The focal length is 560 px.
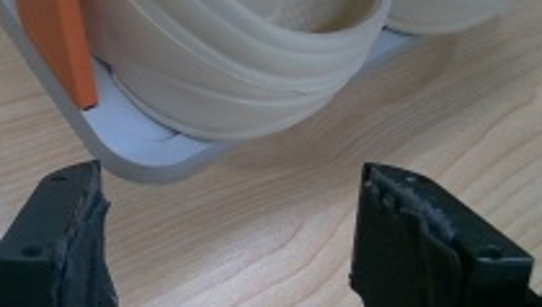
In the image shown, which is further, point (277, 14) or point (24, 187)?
point (277, 14)

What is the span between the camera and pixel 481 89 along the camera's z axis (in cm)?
28.3

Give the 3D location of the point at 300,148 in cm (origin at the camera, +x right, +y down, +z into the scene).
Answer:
(1.1, -0.2, 22.1)

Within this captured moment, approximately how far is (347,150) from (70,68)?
11.3 cm

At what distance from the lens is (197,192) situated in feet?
0.632

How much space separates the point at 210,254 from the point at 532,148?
16.9 cm

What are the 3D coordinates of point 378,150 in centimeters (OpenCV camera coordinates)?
(4.2, -0.1, 23.7)

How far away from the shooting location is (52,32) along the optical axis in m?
0.166

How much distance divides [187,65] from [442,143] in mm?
134

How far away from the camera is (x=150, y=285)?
169 millimetres

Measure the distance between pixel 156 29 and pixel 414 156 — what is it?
0.128 m

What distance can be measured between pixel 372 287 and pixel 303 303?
0.087 metres

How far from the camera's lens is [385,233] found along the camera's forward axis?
3.95 inches

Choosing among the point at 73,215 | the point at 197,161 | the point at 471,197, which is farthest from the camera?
the point at 471,197

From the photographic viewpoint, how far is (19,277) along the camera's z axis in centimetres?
6.7

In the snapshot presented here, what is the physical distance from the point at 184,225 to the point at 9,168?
0.060 meters

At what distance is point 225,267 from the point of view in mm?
183

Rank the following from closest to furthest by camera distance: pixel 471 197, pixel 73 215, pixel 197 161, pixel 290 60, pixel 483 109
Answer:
pixel 73 215 → pixel 290 60 → pixel 197 161 → pixel 471 197 → pixel 483 109

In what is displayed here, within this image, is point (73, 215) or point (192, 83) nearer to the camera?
point (73, 215)

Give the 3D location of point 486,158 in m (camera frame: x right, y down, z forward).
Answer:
(0.091, 0.003, 0.260)

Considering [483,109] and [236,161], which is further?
[483,109]

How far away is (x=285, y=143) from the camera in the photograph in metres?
0.219

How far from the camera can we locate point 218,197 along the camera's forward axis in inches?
7.67
